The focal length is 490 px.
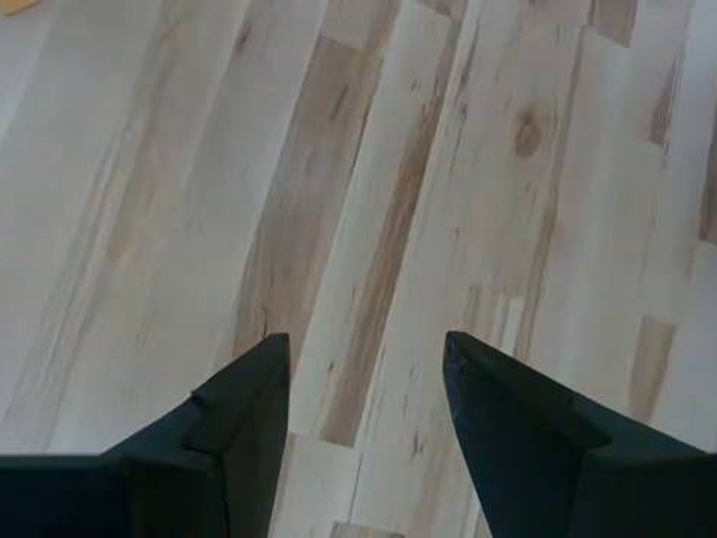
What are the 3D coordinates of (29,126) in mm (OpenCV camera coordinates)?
(-166, -72, 233)

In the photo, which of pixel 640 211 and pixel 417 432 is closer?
pixel 417 432

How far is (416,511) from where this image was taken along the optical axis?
27.9 centimetres

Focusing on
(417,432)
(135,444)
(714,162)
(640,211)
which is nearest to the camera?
(135,444)

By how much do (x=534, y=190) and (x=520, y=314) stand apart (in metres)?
0.08

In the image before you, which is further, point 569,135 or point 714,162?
point 714,162

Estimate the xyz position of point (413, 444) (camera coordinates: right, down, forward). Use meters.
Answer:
(0.031, 0.102, 0.283)

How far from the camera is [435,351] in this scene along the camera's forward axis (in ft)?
0.96

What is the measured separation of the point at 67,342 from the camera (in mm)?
230

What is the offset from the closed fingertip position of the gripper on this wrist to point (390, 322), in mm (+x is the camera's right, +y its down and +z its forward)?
(15, 11, 176)

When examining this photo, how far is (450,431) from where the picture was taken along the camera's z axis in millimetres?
291

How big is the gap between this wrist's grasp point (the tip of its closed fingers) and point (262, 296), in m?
0.16

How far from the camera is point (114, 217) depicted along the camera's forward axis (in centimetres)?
24.2

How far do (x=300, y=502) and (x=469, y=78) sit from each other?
0.915ft

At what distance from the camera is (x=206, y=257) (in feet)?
0.84

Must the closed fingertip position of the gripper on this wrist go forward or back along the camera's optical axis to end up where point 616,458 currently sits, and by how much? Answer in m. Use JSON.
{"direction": "back", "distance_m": 0.052}

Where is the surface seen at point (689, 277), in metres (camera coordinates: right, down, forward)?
(0.239, 0.006, 0.363)

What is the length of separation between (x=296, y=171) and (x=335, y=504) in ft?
0.62

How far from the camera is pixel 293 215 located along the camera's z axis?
0.27m

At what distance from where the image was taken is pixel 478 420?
0.09m

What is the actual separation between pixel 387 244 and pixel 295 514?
0.523 ft

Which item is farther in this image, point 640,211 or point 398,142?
point 640,211

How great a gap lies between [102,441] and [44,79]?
0.611 ft

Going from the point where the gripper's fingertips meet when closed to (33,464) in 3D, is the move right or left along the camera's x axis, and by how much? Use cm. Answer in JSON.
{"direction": "left", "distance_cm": 2.7}

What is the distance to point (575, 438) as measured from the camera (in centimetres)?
6.3

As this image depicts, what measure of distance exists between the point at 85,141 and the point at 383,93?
17.2 centimetres

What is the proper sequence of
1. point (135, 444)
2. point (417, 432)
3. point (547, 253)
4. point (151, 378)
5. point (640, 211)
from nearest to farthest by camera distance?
point (135, 444) → point (151, 378) → point (417, 432) → point (547, 253) → point (640, 211)
